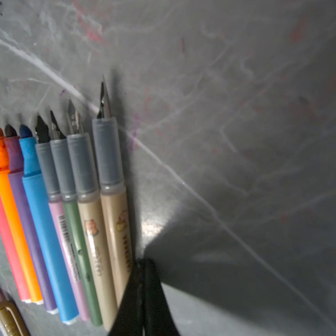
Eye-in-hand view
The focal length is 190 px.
> What movement along the gripper's own three axes takes its tips to the outermost beige pen at (117,227)? A rough figure will do.
1 cm to the left, 2 cm up, 0 cm forward
> How should I move — left/right, up/down — so the gripper aims at the blue pen at (48,227)? A rough figure will do.
5 cm to the left, 1 cm up
> What is the projected distance from the fingertips to the blue pen at (48,227) along the approach direction? A rough figure will do.
2 cm
